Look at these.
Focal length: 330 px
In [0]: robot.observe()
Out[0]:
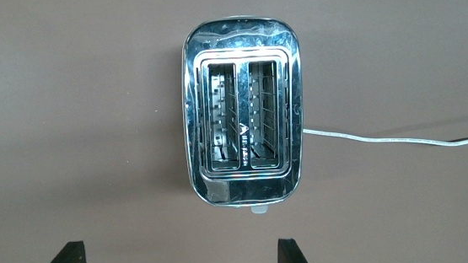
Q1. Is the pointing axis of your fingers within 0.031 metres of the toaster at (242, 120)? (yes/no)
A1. no

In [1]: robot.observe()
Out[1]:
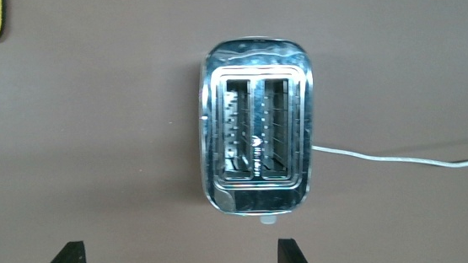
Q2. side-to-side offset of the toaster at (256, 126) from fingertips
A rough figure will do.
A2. right by 0.09 metres

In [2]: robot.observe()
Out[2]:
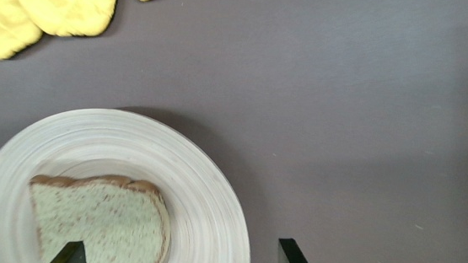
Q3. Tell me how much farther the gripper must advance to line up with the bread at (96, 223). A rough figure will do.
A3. ~0.17 metres

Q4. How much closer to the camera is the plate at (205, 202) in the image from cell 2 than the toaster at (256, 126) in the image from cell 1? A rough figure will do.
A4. 0.12 metres

